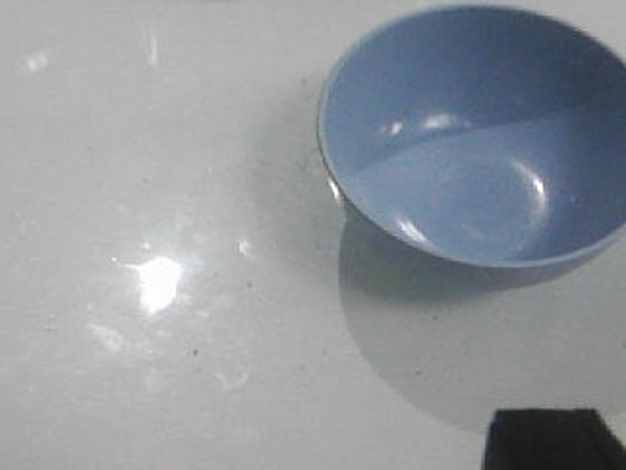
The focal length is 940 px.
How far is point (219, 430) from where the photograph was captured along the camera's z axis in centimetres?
36.5

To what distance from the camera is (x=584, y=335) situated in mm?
393

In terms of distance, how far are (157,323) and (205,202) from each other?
0.06m

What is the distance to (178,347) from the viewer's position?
15.09 inches

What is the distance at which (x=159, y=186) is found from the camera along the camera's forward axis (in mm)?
427

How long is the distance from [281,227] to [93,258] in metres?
0.08

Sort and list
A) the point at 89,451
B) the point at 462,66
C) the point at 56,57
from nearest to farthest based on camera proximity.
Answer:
the point at 89,451 → the point at 462,66 → the point at 56,57

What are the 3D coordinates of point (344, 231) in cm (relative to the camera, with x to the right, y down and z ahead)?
(1.4, -0.2, 41.8)

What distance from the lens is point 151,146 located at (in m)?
0.44

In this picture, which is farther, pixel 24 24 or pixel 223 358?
pixel 24 24

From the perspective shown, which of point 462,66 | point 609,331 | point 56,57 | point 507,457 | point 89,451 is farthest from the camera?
point 56,57

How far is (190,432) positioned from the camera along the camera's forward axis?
0.36 meters

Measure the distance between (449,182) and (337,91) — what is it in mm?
67

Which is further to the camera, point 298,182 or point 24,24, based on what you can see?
point 24,24

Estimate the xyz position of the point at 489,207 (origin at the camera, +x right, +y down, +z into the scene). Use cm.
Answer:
(7.7, -1.2, 42.2)

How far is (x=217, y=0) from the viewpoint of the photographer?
0.49 meters

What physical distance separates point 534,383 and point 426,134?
0.12m

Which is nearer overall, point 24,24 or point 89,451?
point 89,451

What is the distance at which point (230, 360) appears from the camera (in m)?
0.38

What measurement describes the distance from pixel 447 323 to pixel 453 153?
8.3 cm

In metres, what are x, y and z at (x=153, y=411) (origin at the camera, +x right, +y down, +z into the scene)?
(-0.063, 0.069, 0.368)

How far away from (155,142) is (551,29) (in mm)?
182

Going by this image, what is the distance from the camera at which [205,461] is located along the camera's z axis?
35.8 cm
